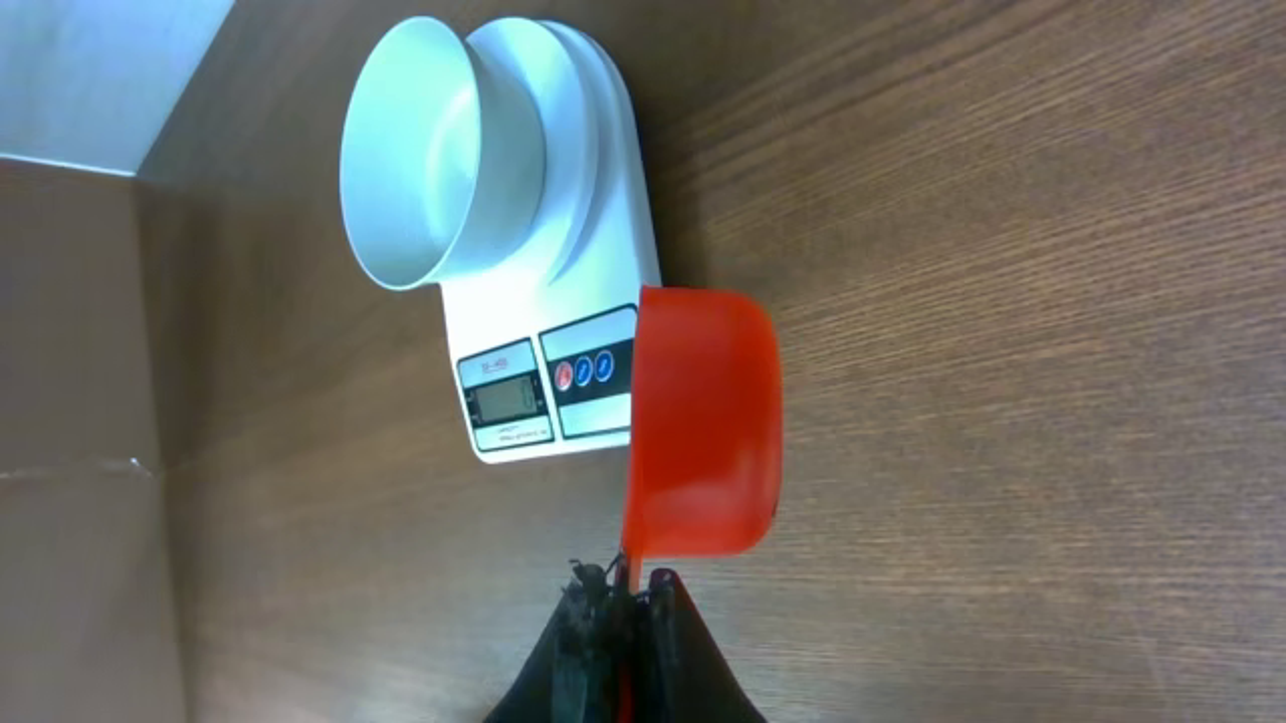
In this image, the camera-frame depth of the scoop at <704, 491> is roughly 0.097 meters.
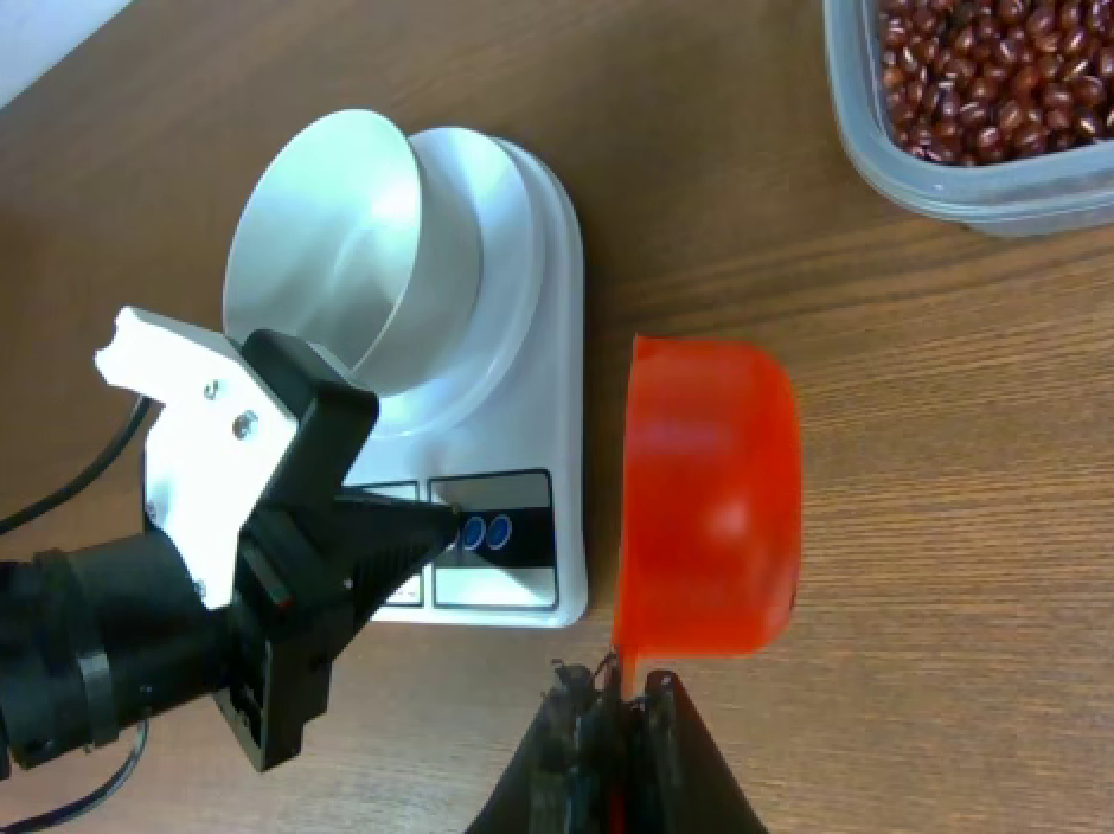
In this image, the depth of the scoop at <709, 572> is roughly 0.096 meters.
